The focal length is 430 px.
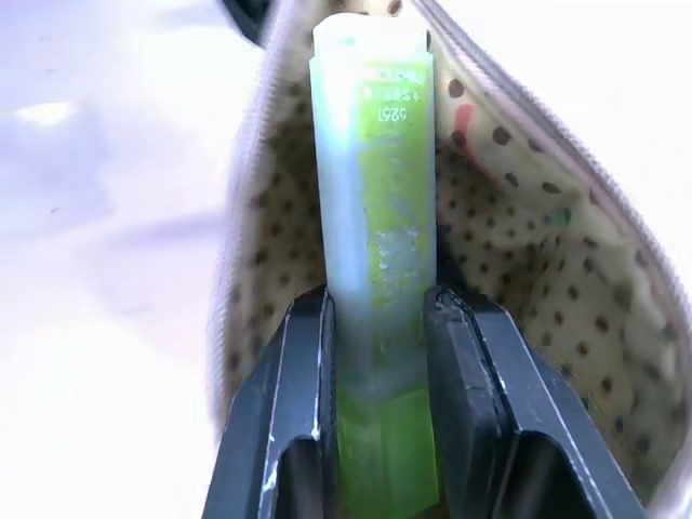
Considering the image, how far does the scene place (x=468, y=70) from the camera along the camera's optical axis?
0.279 ft

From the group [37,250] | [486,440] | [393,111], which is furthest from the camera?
[37,250]

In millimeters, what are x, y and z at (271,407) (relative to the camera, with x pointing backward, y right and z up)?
(-61, -10, -21)

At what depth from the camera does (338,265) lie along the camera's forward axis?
88 millimetres

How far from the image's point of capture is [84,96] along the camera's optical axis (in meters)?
0.178

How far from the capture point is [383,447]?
0.092 m

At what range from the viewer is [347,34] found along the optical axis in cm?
7.8

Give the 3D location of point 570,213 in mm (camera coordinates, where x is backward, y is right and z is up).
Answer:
(-88, 48, 10)

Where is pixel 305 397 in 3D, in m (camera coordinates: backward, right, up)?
(-0.062, -0.005, -0.020)

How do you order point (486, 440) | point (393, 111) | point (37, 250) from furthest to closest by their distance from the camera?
1. point (37, 250)
2. point (393, 111)
3. point (486, 440)

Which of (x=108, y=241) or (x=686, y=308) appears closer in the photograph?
(x=686, y=308)

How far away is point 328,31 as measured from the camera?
79 millimetres

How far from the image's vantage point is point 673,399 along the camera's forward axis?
76 millimetres

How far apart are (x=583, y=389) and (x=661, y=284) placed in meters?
0.037

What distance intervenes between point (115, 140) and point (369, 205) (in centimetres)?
14.0

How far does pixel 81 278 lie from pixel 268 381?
0.416 feet

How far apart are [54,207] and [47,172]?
1.6 centimetres

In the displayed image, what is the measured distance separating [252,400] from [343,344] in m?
0.032

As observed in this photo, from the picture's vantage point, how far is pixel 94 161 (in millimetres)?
171

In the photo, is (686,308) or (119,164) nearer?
(686,308)

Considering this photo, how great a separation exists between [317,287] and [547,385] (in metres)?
0.050

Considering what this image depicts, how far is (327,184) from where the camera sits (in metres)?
0.086
